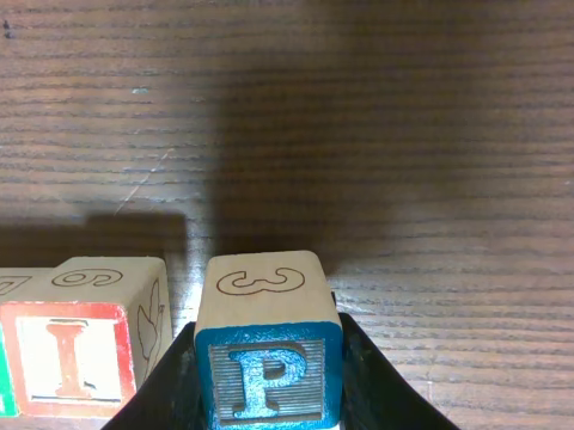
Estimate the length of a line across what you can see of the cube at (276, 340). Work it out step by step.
Actual span ≈ 2.9 cm
Endpoints: (195, 340), (341, 340)
Span in pixels = 341 - 195 = 146 px
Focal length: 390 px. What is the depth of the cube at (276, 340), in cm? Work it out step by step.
Depth = focal length × actual span / span in pixels = 390 × 2.9 / 146 = 7.7 cm
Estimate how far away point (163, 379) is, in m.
0.07
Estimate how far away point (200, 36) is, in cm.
10.0
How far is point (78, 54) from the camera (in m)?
0.10
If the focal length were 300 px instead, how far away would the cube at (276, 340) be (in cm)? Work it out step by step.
Depth = focal length × actual span / span in pixels = 300 × 2.9 / 146 = 6.0 cm
